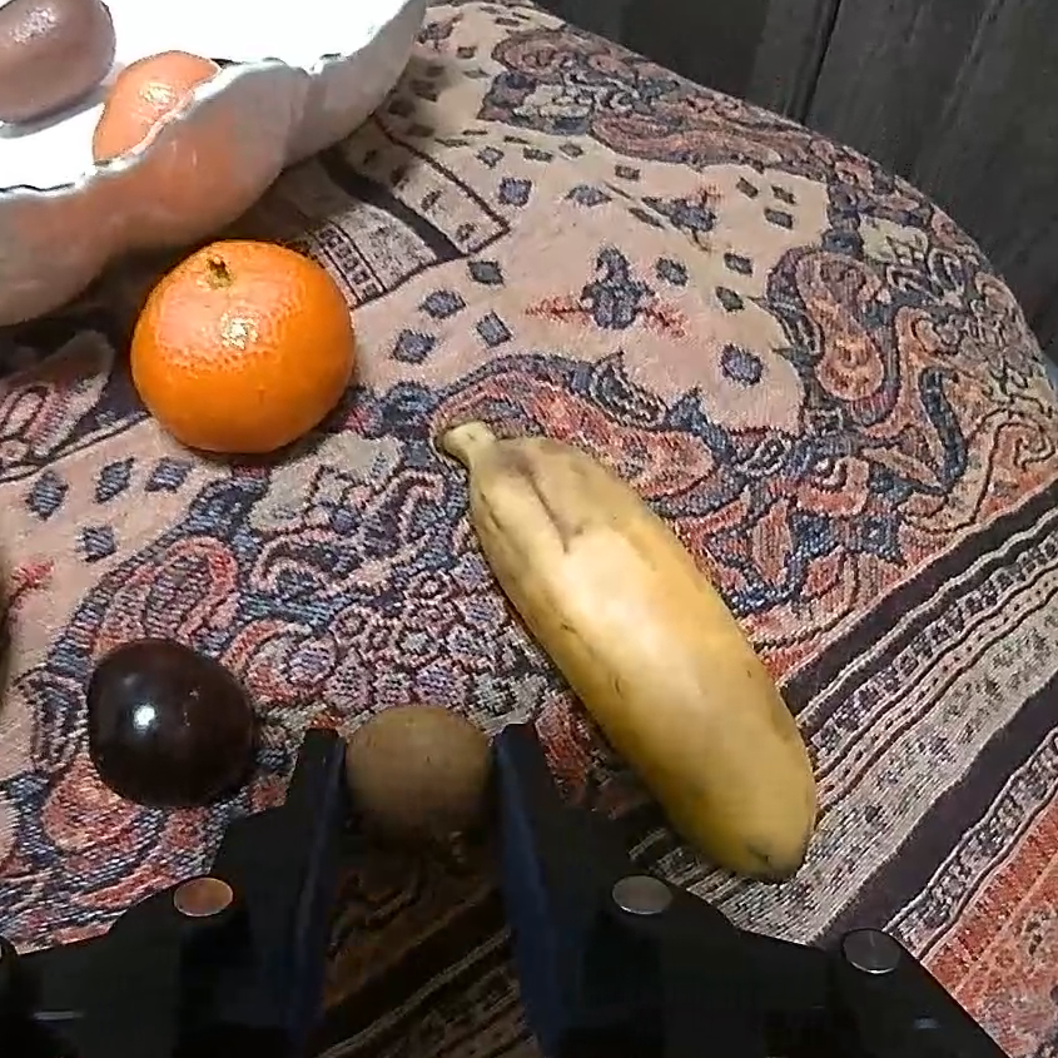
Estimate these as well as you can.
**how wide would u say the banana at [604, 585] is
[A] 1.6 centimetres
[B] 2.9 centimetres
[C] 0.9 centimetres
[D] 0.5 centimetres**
[B]

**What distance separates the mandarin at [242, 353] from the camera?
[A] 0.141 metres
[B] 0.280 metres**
[A]

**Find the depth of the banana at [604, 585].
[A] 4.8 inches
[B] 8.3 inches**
[A]

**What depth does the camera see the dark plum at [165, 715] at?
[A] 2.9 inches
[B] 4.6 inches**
[B]

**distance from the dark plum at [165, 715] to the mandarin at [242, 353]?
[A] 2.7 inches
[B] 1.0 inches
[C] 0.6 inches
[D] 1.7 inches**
[A]

